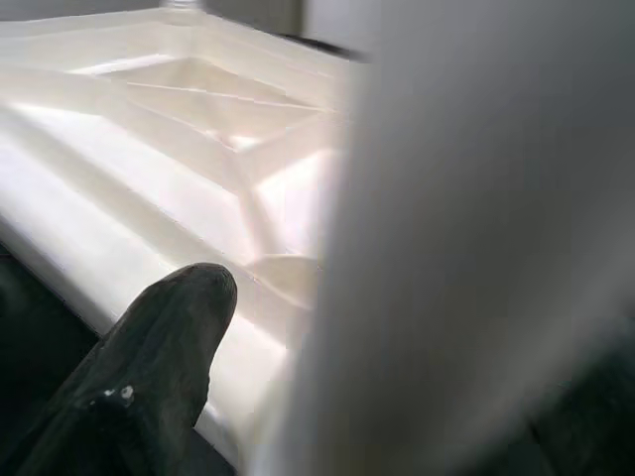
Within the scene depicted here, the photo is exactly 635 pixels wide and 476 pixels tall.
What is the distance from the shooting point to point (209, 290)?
0.280 ft

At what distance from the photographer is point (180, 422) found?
2.53 inches

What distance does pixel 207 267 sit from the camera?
9.6 cm

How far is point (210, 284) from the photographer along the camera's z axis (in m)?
0.088

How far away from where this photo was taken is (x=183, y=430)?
0.214 ft

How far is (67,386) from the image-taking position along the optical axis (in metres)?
0.061

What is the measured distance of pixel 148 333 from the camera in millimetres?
65
